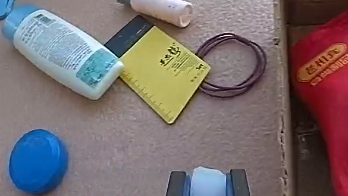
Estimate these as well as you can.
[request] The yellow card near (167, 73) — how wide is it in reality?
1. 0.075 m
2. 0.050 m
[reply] 2. 0.050 m
